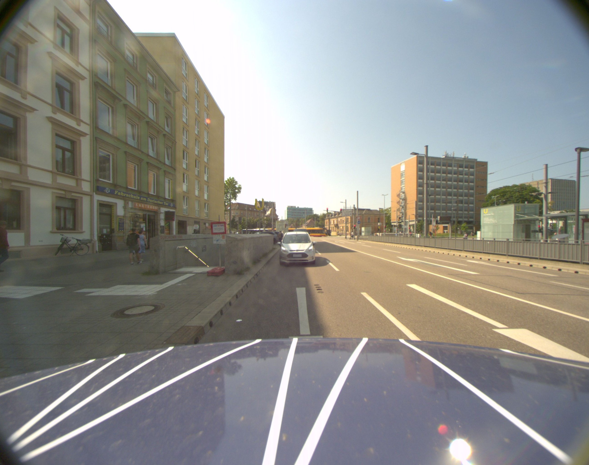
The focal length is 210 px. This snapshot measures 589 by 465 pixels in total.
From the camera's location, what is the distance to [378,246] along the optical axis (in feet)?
74.4

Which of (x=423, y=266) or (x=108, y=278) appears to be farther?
(x=423, y=266)

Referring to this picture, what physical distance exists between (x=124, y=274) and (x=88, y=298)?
3370mm

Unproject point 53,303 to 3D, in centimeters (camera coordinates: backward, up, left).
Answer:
(-480, -159, 563)

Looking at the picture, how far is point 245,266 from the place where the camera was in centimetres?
829

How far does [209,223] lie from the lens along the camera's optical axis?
3124cm

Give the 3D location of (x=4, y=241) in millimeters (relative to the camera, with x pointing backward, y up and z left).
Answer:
(-7127, -214, 10018)

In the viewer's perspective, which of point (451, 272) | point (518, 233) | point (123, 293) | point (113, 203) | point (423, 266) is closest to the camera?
point (123, 293)

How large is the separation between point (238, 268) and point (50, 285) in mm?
5434

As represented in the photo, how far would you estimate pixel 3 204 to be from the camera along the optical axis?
31.0ft

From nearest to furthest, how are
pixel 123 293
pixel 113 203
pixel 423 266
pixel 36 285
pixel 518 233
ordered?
pixel 123 293, pixel 36 285, pixel 423 266, pixel 113 203, pixel 518 233

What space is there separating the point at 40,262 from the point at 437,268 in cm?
1852

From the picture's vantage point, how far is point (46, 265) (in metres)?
9.31

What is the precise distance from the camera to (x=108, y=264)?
10254 mm

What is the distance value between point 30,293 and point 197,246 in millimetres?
4998

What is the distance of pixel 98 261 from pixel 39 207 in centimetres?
392

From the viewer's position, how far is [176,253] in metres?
8.01

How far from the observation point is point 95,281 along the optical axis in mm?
6778

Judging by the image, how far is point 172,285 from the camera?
6145 mm

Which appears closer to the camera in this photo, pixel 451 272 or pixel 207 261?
pixel 451 272

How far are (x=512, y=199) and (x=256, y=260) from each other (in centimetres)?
10360

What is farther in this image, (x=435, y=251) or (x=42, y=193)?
(x=435, y=251)

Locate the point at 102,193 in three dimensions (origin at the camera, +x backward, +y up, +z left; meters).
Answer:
(-13.98, 2.77, 13.05)
